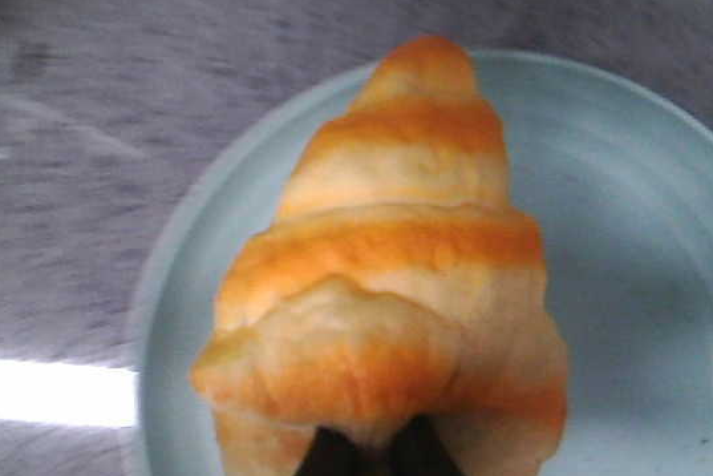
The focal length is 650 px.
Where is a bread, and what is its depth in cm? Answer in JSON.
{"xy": [383, 305], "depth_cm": 11.1}
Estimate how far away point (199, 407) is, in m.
0.195
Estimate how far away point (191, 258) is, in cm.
17.9
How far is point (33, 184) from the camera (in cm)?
19.4
